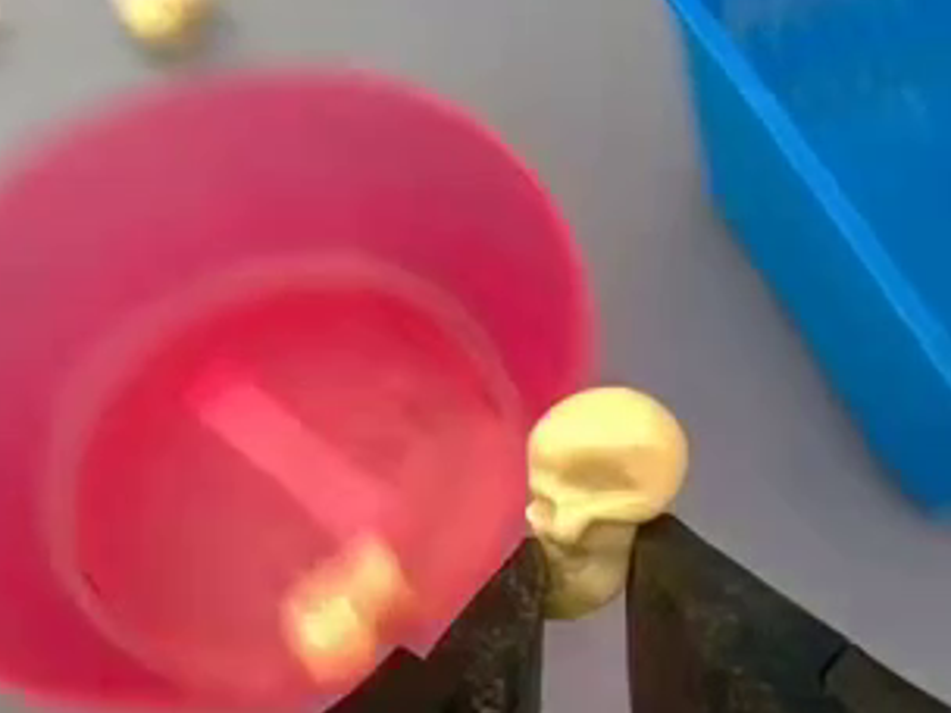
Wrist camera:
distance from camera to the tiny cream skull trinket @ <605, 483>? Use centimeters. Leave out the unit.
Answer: 10.1
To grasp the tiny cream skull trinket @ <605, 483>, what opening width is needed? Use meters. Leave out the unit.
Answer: 0.015
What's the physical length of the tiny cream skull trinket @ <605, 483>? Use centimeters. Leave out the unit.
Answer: 2.1
